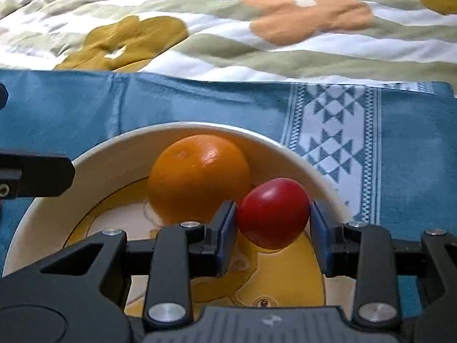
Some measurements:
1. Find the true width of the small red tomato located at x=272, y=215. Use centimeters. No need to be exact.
about 3 cm
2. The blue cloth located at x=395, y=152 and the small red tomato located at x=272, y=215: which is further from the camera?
the blue cloth
